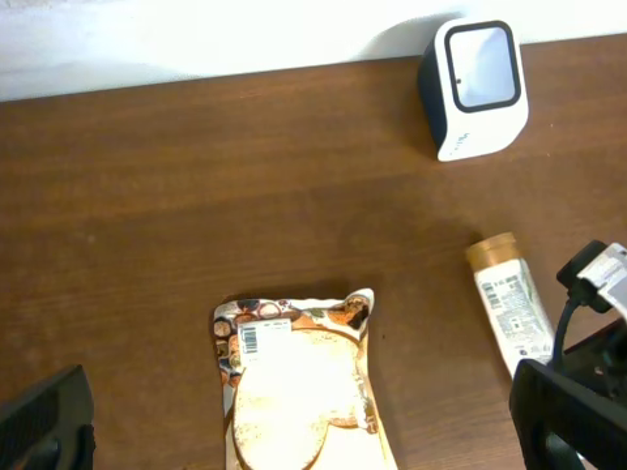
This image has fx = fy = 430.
**Question:** Going 40 cm along the direction the fingers point: short of the packet still? (yes/no)
**Answer:** no

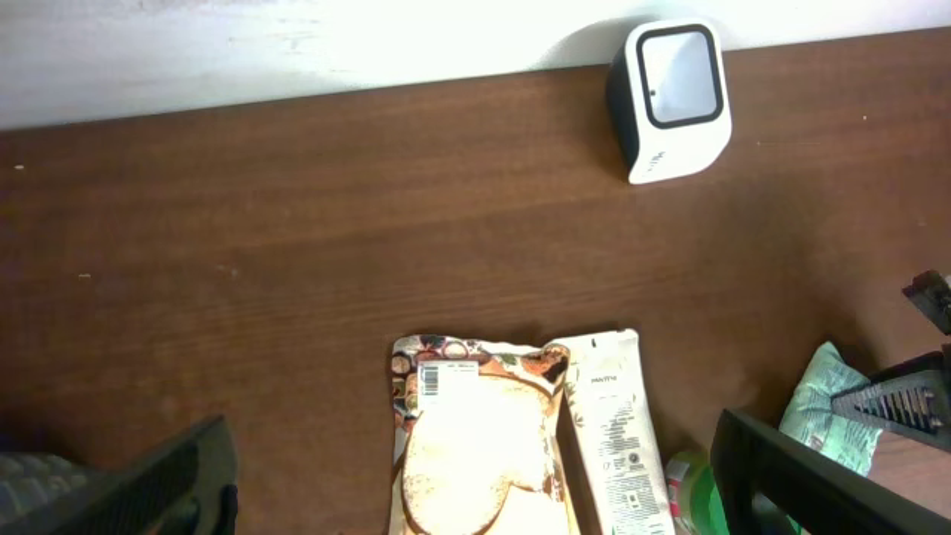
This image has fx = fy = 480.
**Question:** Going 20 cm along the direction the fingers point: short of the packet at 477,388 still? (yes/no)
**Answer:** yes

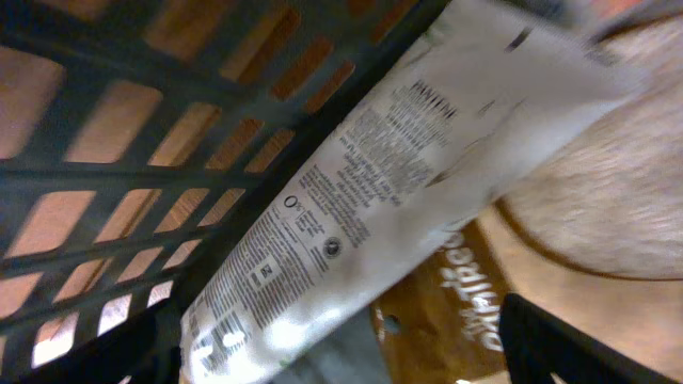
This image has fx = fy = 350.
**Question:** Going 8 cm along the direction the fingers point: short of the packet at 496,89 still? (yes/no)
**Answer:** no

